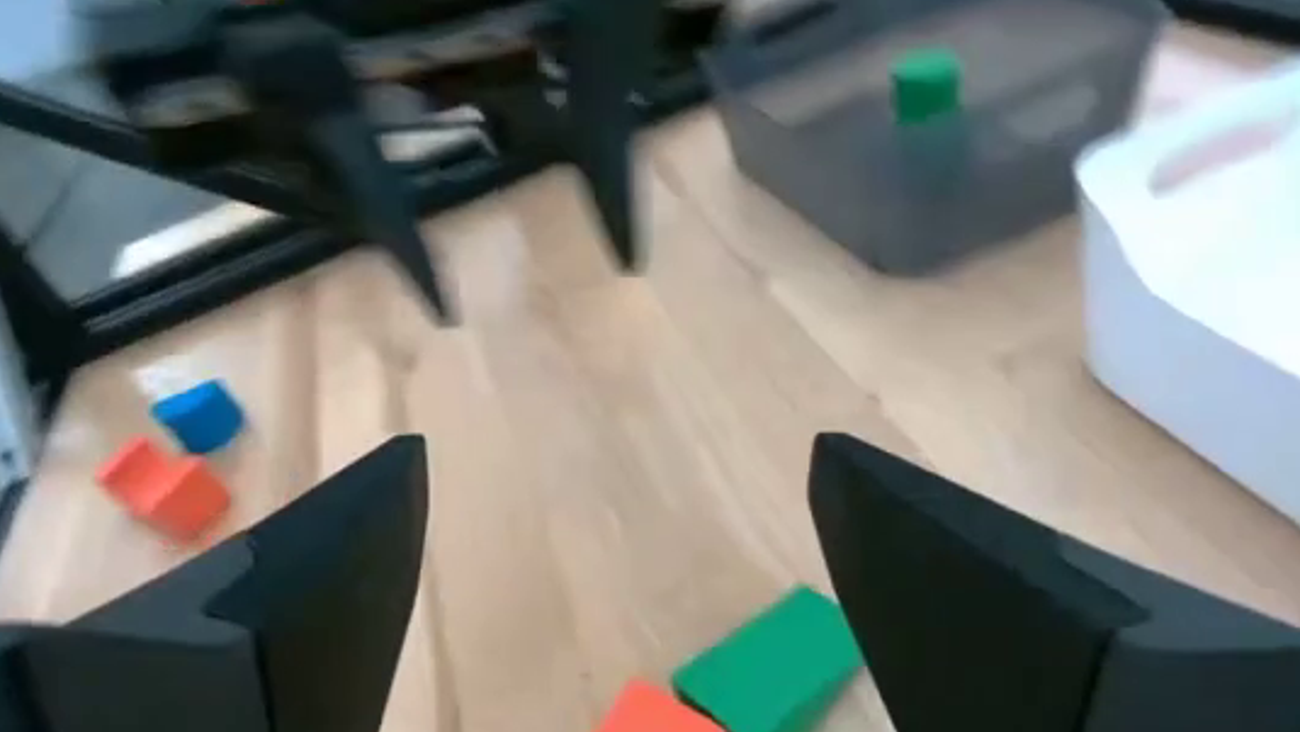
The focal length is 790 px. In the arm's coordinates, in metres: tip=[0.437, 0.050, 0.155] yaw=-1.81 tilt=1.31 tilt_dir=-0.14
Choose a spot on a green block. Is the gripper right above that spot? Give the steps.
Green block: at (773, 660)
Spot straight below the gripper: below the image
Error right in the image ≈ 0.007 m
Error up in the image ≈ 0.049 m
Image right, in the arm's axes = (cos(yaw), sin(yaw)) = (cos(-1.81), sin(-1.81)) = (-0.237, -0.972)
Image up, in the arm's axes = (-sin(yaw), cos(yaw)) = (0.972, -0.237)
Move = error right * image right + error up * image up = 0.007 * (-0.237, -0.972) + 0.049 * (0.972, -0.237) = (0.046, -0.018) m
Goal = tip + move = (0.437, 0.050) + (0.046, -0.018) = (0.483, 0.032) m
Distance to move = sqrt(0.046^2 + (-0.018)^2) = 0.049 m
Lined up (within 0.02 m)? 0.049 >= 0.02, so no
